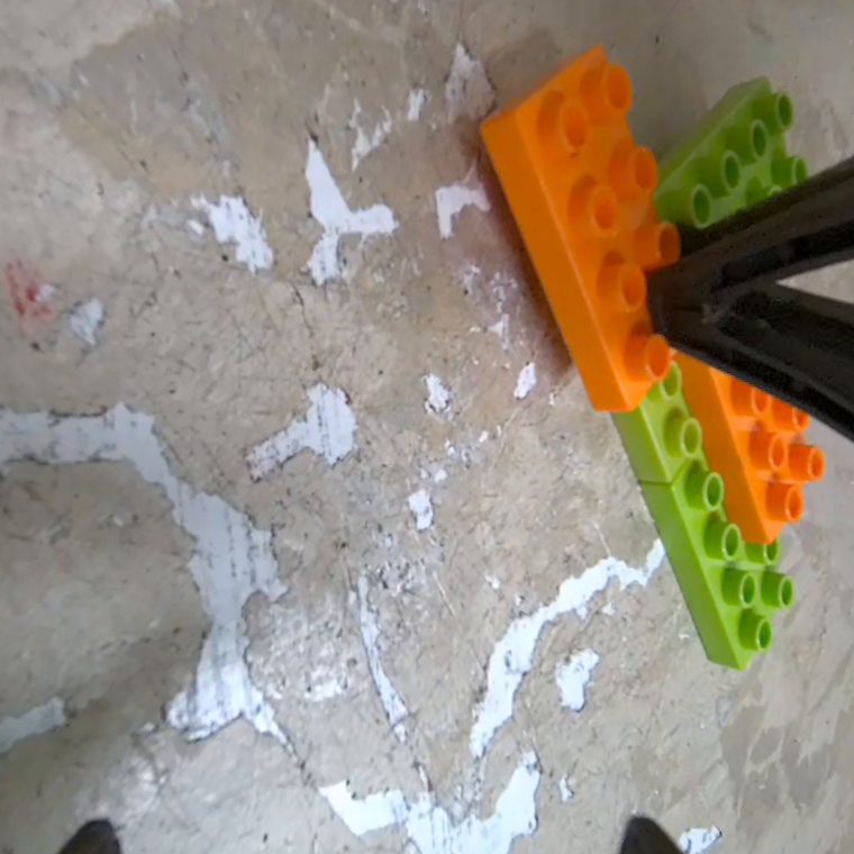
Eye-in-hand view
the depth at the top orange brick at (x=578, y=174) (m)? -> 0.150 m
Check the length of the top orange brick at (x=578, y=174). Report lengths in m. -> 0.062 m
